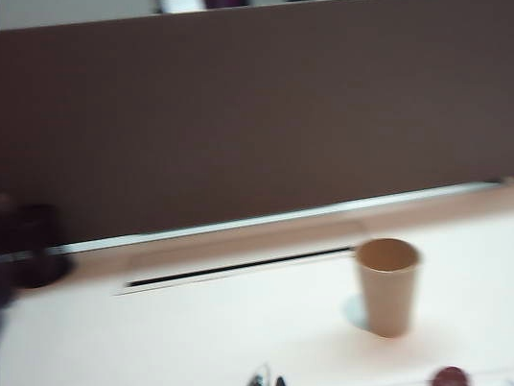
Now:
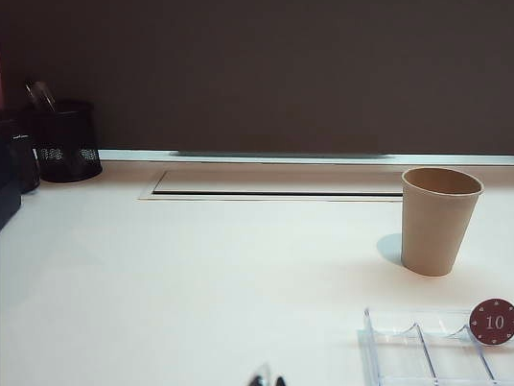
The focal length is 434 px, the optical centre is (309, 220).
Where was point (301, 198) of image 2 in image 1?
[268, 266]
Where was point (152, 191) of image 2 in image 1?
[126, 283]
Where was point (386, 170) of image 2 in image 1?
[342, 218]
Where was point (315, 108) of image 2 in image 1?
[268, 174]
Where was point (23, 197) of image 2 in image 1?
[3, 312]
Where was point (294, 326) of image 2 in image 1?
out of view
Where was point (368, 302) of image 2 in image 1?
[340, 380]
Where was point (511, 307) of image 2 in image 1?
[462, 372]
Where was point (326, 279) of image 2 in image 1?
[301, 359]
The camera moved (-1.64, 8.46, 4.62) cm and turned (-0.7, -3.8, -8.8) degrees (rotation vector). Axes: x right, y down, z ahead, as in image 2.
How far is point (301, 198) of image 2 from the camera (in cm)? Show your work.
In image 1: (268, 266)
Lens distortion: small
Corrected for the turn = (268, 266) rotated by (0.7, 3.8, 8.8) degrees = (291, 256)
Disparity in y = 256 - 198 = 58 px
Pixels from centre = 256 - 220 = 36 px
Depth = (focal length * move down - pixels from centre * move ahead) / disparity = (434 * 8.46 - 36 * 4.62) / 58 = (3671.64 - 166.32) / 58 = 3505.32 / 58 = 60.4 cm
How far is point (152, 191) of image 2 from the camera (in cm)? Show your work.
In image 1: (126, 283)
Lens distortion: small
Corrected for the turn = (126, 283) rotated by (0.7, 3.8, 8.8) degrees = (152, 250)
Disparity in y = 250 - 191 = 59 px
Pixels from centre = 250 - 220 = 30 px
Depth = (focal length * move down - pixels from centre * move ahead) / disparity = (434 * 8.46 - 30 * 4.62) / 59 = (3671.64 - 138.6) / 59 = 3533.04 / 59 = 59.9 cm
